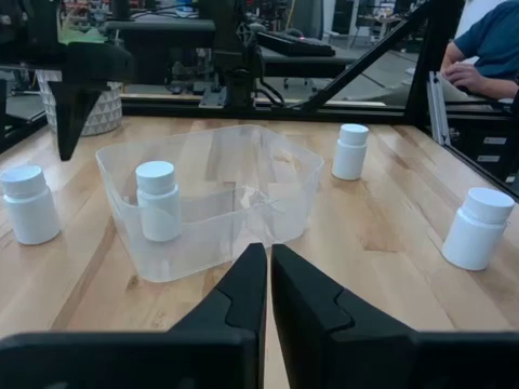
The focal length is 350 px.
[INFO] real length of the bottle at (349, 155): 7.7 centimeters
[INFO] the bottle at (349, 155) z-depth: 47.7 centimeters
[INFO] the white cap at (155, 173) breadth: 3.4 centimeters
